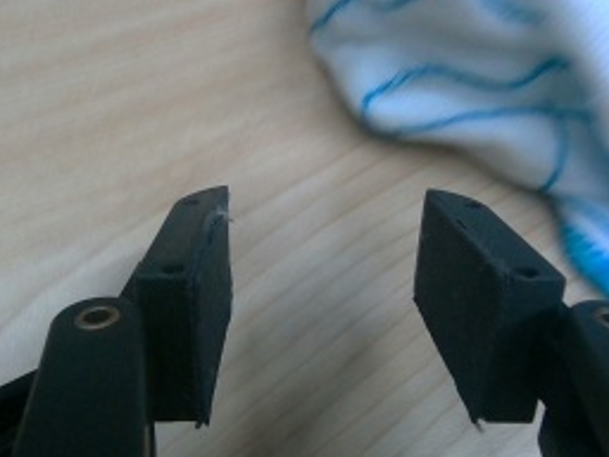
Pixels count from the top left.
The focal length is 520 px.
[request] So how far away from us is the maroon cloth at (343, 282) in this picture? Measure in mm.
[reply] not in view
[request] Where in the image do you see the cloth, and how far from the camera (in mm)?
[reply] (538, 84), 125 millimeters
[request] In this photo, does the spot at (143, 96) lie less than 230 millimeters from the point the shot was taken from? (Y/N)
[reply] Y
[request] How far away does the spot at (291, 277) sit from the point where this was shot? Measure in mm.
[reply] 126
